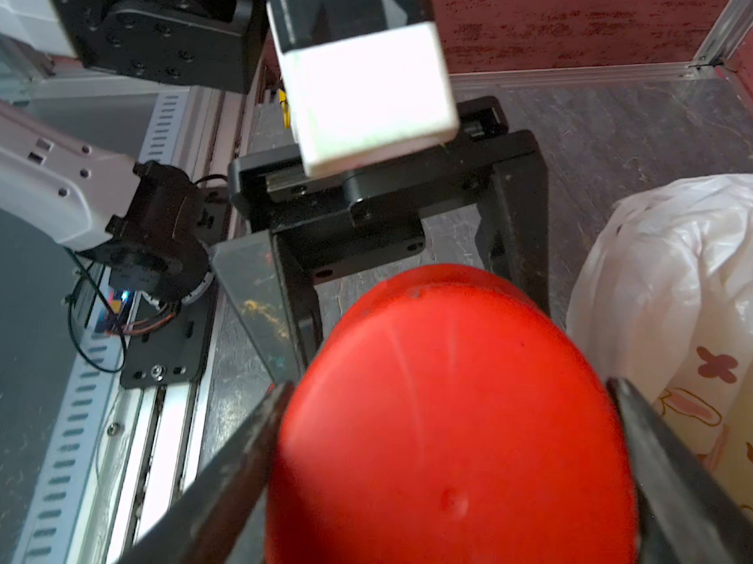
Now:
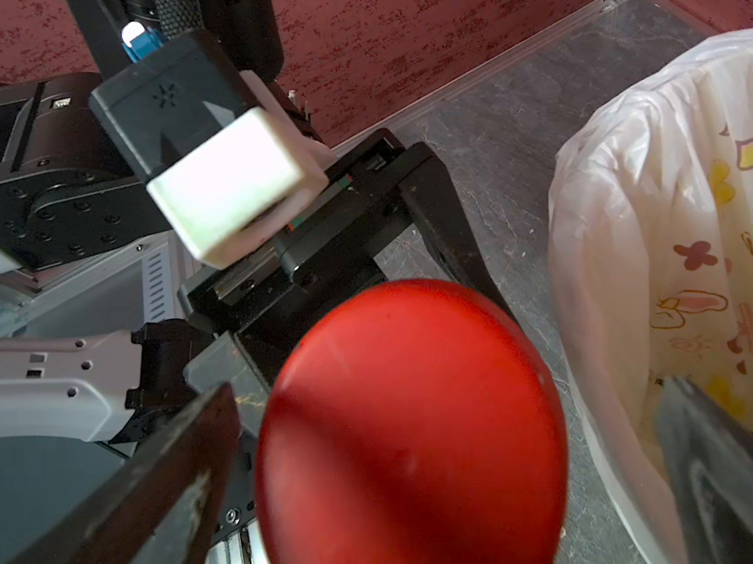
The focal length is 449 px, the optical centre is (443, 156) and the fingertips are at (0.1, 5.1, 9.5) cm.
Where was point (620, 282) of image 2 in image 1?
[647, 361]
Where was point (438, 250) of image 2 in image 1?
[500, 248]
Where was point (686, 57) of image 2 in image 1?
out of view
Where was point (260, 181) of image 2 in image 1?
[410, 113]
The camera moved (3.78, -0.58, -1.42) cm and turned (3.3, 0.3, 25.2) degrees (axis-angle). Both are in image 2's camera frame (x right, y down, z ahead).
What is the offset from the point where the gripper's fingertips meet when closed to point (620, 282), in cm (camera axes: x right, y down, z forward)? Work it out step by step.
Match in image 1: (647, 361)
Lens distortion: small
Corrected for the turn = (647, 361) rotated by (-3.3, -0.3, -25.2) degrees = (723, 282)
Parallax in x = 723 − 620 = 103 px
Pixels from centre = 723 − 443 = 280 px
Depth = (focal length × move right − pixels from centre × move ahead) / parallax = (449 × 3.78 − 280 × (-1.42)) / 103 = (1697.22 − (-397.6)) / 103 = 2094.82 / 103 = 20.3 cm
Right of the camera ≈ 8.1 cm
Down from the camera ≈ 5.3 cm
From the fingertips = (right, down, depth) − fingertips = (8.1, 5.3, 20.3) − (0.1, 5.1, 9.5) = (8.0, 0.2, 10.8) cm
If I closed now, would that point be between the fingertips? no
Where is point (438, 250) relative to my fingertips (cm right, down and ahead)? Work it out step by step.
Match in image 1: (500, 248)
Lens distortion: small
Corrected for the turn = (500, 248) rotated by (-3.3, -0.3, -25.2) degrees = (538, 241)
Parallax in x = 538 − 438 = 100 px
Pixels from centre = 538 − 443 = 95 px
Depth = (focal length × move right − pixels from centre × move ahead) / parallax = (449 × 3.78 − 95 × (-1.42)) / 100 = (1697.22 − (-134.9)) / 100 = 1832.12 / 100 = 18.3 cm
Right of the camera ≈ -0.2 cm
Down from the camera ≈ 3.6 cm
From the fingertips = (right, down, depth) − fingertips = (-0.2, 3.6, 18.3) − (0.1, 5.1, 9.5) = (-0.3, -1.5, 8.8) cm
If I closed now, would that point be between the fingertips? no
